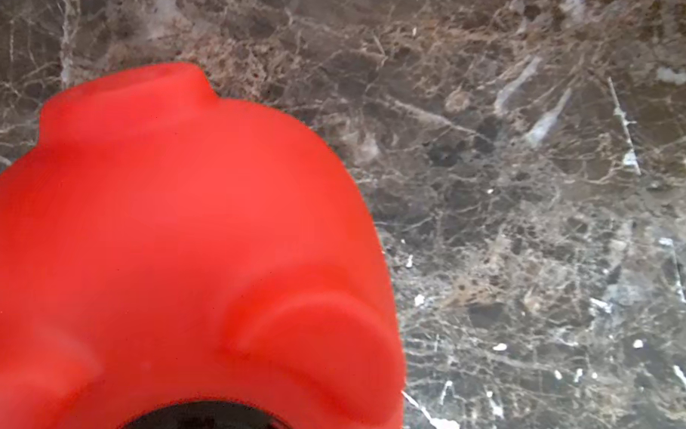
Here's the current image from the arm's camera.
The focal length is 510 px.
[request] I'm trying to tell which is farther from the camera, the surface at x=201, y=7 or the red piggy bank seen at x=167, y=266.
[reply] The surface at x=201, y=7
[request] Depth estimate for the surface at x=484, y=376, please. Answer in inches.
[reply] 8.4 inches
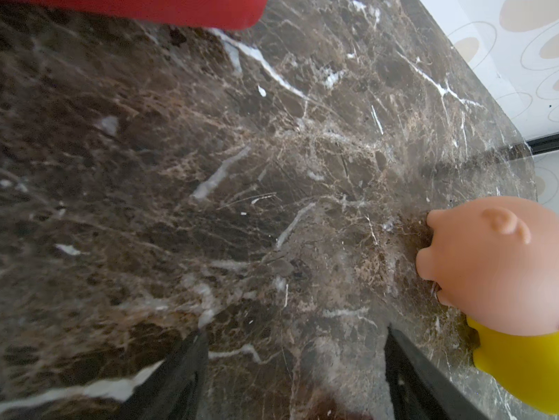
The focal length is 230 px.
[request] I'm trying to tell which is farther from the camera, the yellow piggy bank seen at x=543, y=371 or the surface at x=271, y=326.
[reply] The yellow piggy bank seen at x=543, y=371
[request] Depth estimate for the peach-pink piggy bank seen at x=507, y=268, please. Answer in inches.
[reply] 6.4 inches
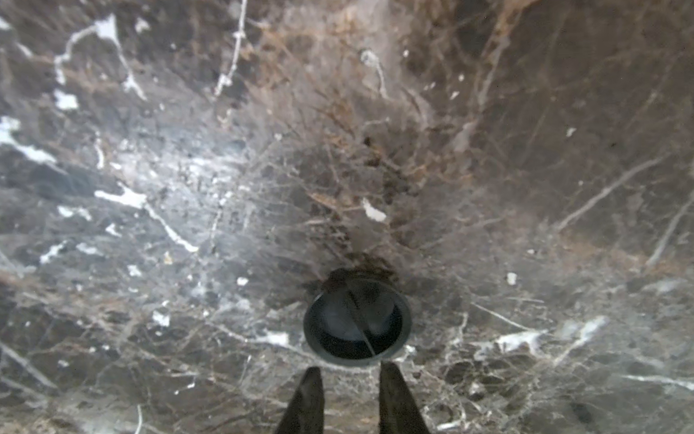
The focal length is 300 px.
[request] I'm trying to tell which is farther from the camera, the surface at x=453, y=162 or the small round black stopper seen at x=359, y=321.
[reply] The small round black stopper seen at x=359, y=321
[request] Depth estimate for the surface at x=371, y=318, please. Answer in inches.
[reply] 4.3 inches
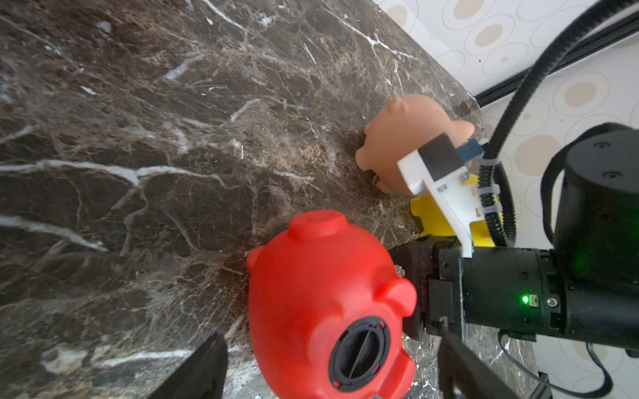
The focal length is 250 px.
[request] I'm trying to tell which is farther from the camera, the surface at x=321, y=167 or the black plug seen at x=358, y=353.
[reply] The surface at x=321, y=167
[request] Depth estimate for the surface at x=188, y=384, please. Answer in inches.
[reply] 2.8 inches
